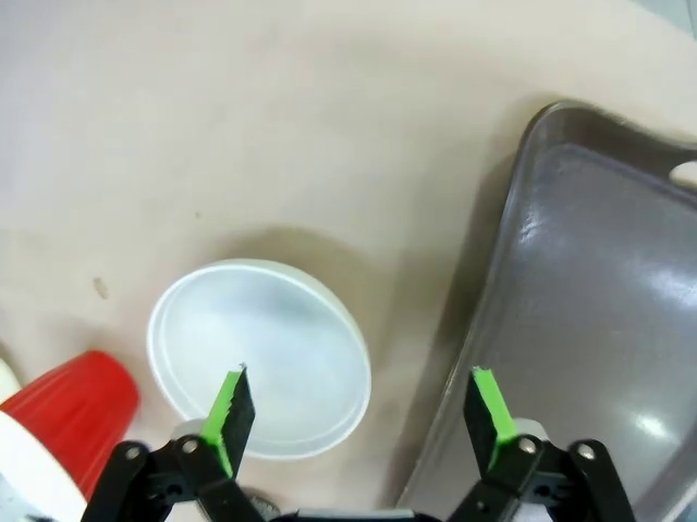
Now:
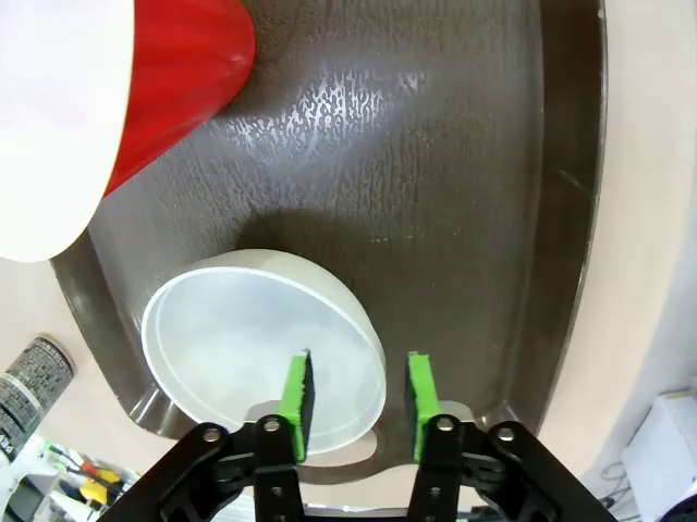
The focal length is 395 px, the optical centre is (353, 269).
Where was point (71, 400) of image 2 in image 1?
out of view
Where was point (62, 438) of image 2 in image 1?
out of view
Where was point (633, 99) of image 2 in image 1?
out of view
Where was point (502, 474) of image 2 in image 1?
on the gripper
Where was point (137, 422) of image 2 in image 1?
out of view
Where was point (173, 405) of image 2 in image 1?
out of view
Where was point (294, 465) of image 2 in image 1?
on the gripper
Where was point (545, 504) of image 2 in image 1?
on the gripper
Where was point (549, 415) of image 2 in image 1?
out of view
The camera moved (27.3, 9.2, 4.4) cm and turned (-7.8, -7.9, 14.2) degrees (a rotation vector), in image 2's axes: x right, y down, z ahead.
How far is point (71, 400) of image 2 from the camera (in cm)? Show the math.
Same point in image 1: out of view, so can't triangulate
Estimated depth ≈ 31.2 cm
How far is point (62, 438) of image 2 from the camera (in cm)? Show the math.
Same point in image 1: out of view, so can't triangulate
Estimated depth ≈ 37.0 cm
